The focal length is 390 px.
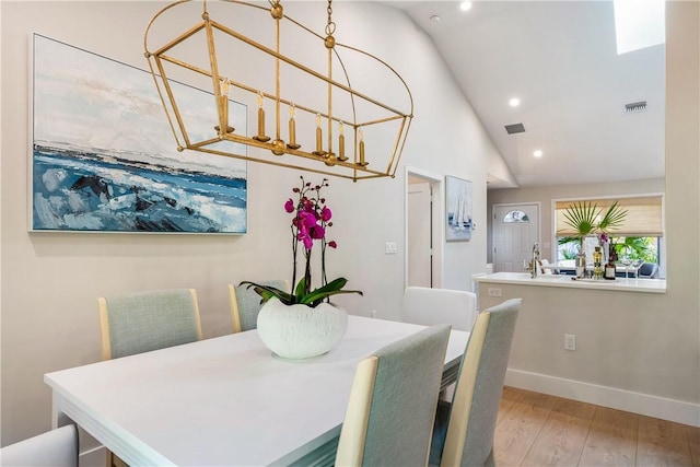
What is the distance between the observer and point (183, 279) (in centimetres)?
236

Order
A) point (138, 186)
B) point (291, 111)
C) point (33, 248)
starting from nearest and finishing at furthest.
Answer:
point (291, 111), point (33, 248), point (138, 186)

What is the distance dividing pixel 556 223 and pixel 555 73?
12.9 ft

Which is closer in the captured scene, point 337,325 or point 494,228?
point 337,325

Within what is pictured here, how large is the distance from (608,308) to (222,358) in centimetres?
270

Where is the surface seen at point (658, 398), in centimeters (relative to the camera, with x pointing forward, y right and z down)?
(261, 205, 110)

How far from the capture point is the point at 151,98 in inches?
85.2

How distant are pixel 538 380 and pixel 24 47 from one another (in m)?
3.76

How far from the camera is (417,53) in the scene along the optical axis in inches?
181

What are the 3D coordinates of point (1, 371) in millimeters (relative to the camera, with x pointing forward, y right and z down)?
(1713, -1517, 600)

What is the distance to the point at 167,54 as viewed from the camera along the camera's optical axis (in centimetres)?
233

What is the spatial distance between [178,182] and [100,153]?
0.42 m

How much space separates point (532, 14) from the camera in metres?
4.25

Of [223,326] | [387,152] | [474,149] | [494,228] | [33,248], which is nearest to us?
[33,248]

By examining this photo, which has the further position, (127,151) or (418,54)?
(418,54)

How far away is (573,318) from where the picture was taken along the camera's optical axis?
2.97m

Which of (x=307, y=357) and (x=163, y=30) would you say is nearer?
(x=307, y=357)

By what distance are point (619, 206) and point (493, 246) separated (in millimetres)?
2454

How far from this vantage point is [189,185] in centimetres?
234

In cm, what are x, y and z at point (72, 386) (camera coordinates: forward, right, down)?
(119, -84, 46)

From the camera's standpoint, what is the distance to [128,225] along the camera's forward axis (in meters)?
2.07

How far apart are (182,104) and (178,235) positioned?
2.53ft

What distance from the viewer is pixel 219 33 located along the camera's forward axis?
261 centimetres
